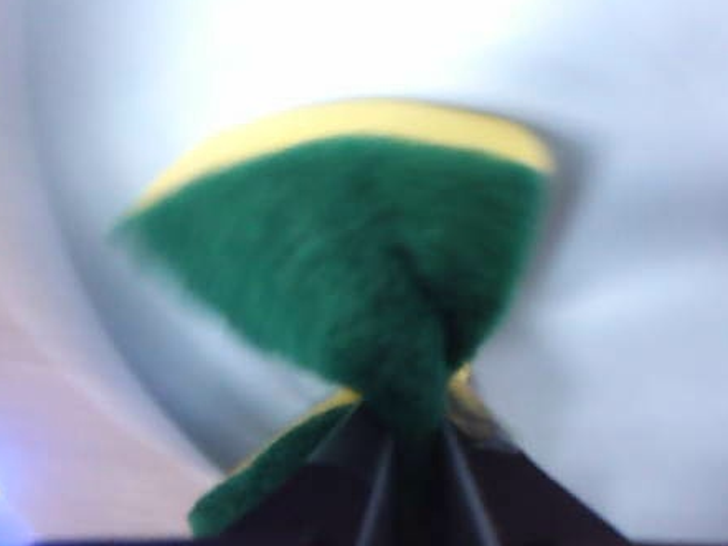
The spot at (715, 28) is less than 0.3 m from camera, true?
Yes
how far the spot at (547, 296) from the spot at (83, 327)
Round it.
Around 0.13 m
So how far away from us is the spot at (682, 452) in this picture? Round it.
Around 0.18 m
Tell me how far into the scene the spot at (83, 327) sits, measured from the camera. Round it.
Around 0.21 m
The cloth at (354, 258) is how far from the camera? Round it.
Around 0.16 m
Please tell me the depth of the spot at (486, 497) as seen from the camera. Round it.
Around 0.09 m
